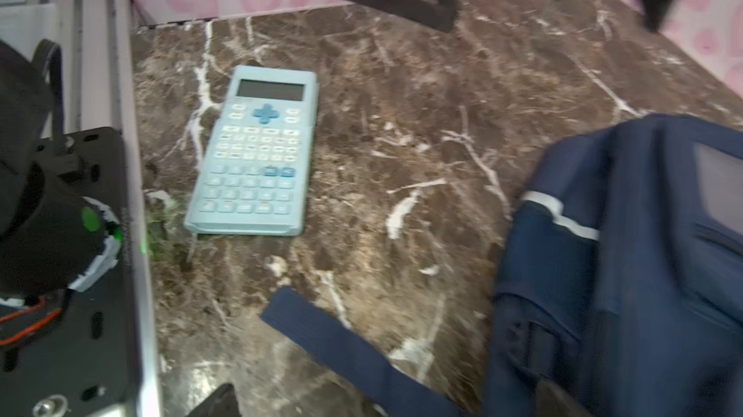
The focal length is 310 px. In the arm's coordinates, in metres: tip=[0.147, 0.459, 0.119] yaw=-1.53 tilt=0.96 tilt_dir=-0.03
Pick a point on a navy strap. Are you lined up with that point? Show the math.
Navy strap: pixel (423, 410)
Going straight down, the gripper lands at: (361, 378)
Offset right in the image ~ 0.039 m
Offset up in the image ~ -0.017 m
Image right, in the arm's axes = (cos(yaw), sin(yaw)) = (cos(-1.53), sin(-1.53)) = (0.041, -0.999)
Image up, in the arm's axes = (-sin(yaw), cos(yaw)) = (0.999, 0.041)
Move = offset right * image right + offset up * image up = 0.039 * (0.041, -0.999) + (-0.017) * (0.999, 0.041) = (-0.015, -0.040) m
Goal = tip + move = (0.147, 0.459) + (-0.015, -0.040) = (0.132, 0.419) m
Length of the move = sqrt((-0.015)**2 + (-0.040)**2) = 0.043 m
Lined up (within 0.02 m)? 0.043 >= 0.02, so no
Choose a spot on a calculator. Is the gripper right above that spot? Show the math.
Calculator: pixel (250, 190)
Going straight down, the gripper lands at: (361, 378)
Offset right in the image ~ -0.089 m
Offset up in the image ~ 0.120 m
Image right, in the arm's axes = (cos(yaw), sin(yaw)) = (cos(-1.53), sin(-1.53)) = (0.041, -0.999)
Image up, in the arm's axes = (-sin(yaw), cos(yaw)) = (0.999, 0.041)
Move = offset right * image right + offset up * image up = -0.089 * (0.041, -0.999) + 0.120 * (0.999, 0.041) = (0.116, 0.094) m
Goal = tip + move = (0.147, 0.459) + (0.116, 0.094) = (0.263, 0.553) m
Length of the move = sqrt(0.116**2 + 0.094**2) = 0.149 m
Lined up (within 0.02 m)? 0.149 >= 0.02, so no
